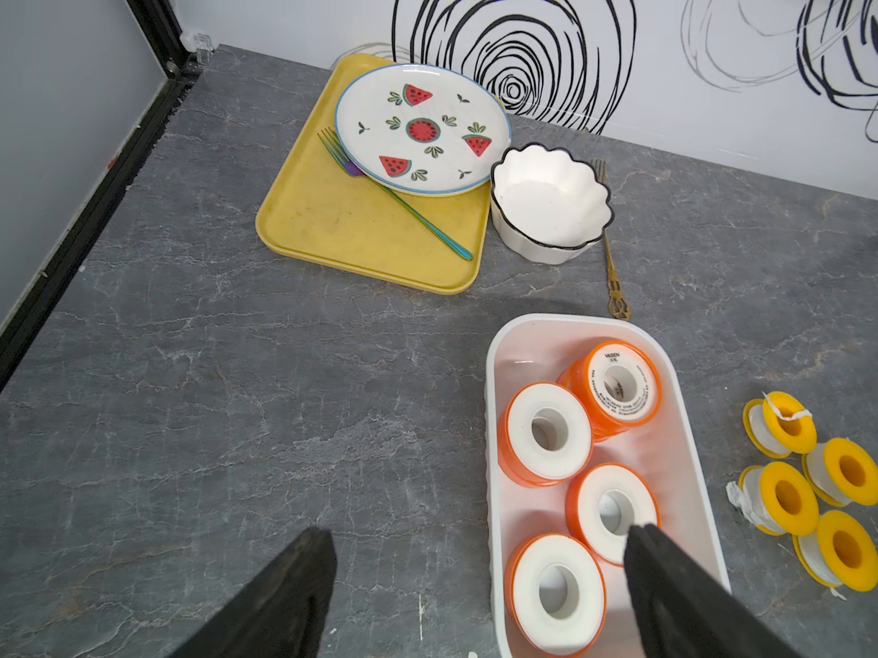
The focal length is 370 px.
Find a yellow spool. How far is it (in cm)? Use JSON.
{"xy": [838, 544], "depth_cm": 33.3}
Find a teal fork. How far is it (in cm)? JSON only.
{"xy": [326, 135], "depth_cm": 41.6}
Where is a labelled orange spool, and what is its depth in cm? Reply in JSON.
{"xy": [615, 382], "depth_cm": 32.0}
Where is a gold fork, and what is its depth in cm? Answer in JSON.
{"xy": [619, 307], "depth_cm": 40.9}
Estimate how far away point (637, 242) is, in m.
0.46
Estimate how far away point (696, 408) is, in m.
0.38
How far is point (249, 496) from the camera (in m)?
0.28
